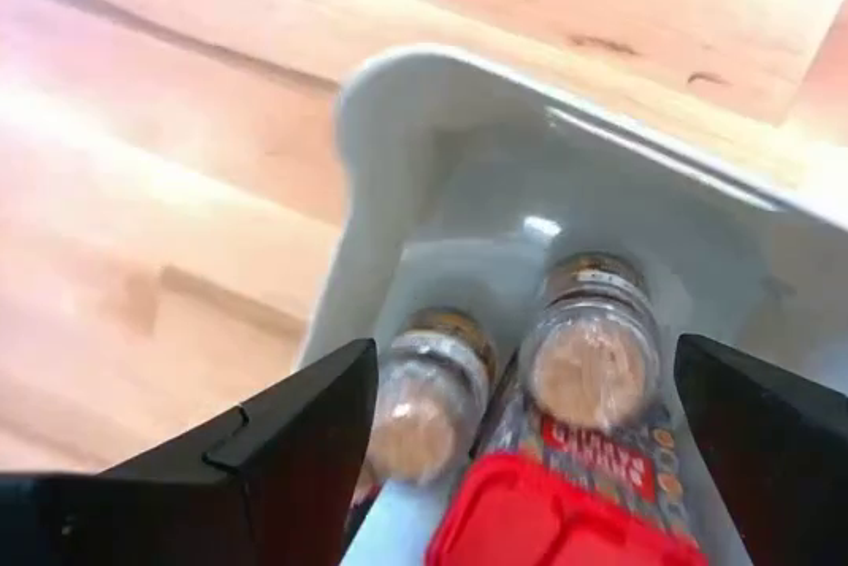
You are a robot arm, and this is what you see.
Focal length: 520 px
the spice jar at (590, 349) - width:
0.03 meters.
